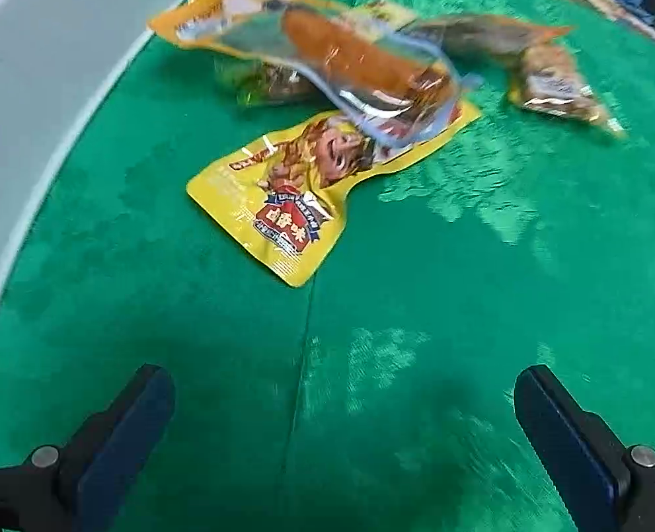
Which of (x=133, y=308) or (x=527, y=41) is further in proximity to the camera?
(x=527, y=41)

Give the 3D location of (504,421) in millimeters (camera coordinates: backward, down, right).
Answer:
(-134, 59, 65)

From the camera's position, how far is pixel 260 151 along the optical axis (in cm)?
17.8

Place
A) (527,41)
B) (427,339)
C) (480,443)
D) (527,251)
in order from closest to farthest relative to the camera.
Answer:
(480,443), (427,339), (527,251), (527,41)

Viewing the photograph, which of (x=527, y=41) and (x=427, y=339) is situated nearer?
(x=427, y=339)

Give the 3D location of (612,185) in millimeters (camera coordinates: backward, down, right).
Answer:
(-211, -50, 181)

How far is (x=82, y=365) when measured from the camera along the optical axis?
0.131 meters

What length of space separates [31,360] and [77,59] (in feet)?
0.511

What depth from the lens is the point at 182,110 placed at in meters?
0.205

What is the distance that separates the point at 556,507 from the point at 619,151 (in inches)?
9.62

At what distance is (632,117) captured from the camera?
264mm

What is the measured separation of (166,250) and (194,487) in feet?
0.307

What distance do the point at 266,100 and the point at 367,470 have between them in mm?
177

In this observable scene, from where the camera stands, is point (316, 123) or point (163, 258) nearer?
point (163, 258)

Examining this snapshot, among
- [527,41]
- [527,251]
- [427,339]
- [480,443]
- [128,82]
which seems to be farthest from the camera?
[527,41]

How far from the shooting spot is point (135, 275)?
15.3 centimetres

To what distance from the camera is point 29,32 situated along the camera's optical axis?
0.407 feet

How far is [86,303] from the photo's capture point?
0.144 meters

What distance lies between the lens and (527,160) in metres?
0.212

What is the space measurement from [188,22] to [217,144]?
0.077 metres

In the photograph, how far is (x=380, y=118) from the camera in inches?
6.73

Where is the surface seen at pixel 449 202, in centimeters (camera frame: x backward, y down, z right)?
(-18.7, -3.0, 5.8)

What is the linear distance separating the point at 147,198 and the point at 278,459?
0.125m
